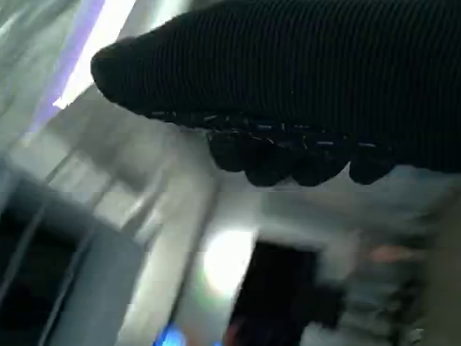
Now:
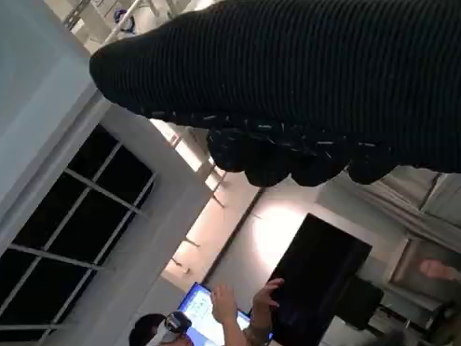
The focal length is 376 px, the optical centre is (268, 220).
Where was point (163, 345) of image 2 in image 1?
out of view
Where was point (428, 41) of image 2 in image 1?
on the gripper
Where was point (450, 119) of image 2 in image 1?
on the gripper
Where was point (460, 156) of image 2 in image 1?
on the gripper
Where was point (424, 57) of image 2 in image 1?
on the gripper
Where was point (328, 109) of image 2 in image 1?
on the gripper
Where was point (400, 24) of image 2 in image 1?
on the gripper
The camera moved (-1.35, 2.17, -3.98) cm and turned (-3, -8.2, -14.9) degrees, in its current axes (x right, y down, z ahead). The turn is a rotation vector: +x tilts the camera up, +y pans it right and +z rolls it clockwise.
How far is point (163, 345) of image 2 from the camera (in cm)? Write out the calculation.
Match in image 1: out of view, so can't triangulate
Depth by eye ~ 119.0 cm
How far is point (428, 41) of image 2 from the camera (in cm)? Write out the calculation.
Match in image 1: it moves with the camera, so can't triangulate
Depth by eye ~ 6.2 cm
